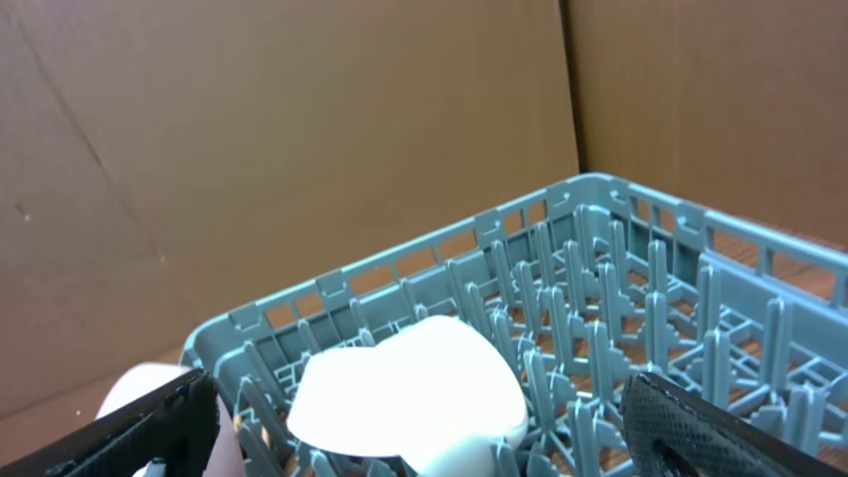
Prompt: Looking at the gripper, is the grey dish rack at (546, 260) off to its left or its right?
Response: right

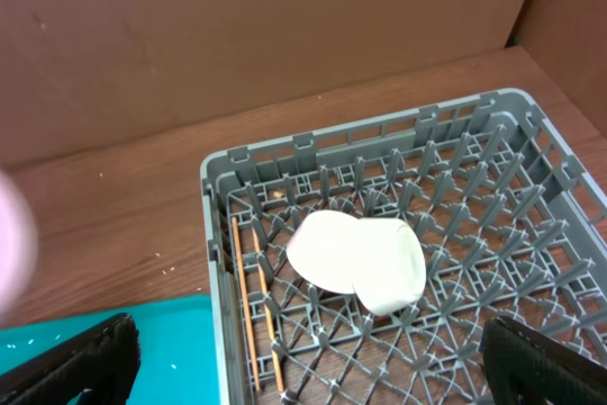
Prompt: Looking at the gripper, is the teal tray at (177, 380) off to its left or its right?
Response: left

